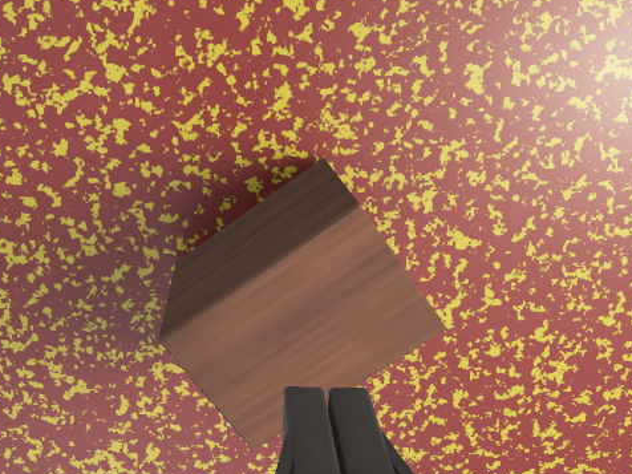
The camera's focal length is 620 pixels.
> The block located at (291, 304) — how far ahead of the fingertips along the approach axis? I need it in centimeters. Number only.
3.5
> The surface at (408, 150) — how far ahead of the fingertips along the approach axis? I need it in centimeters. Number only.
9.5
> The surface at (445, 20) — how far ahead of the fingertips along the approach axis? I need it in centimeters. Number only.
9.7
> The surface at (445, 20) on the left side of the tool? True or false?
False.
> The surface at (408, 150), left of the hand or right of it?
right
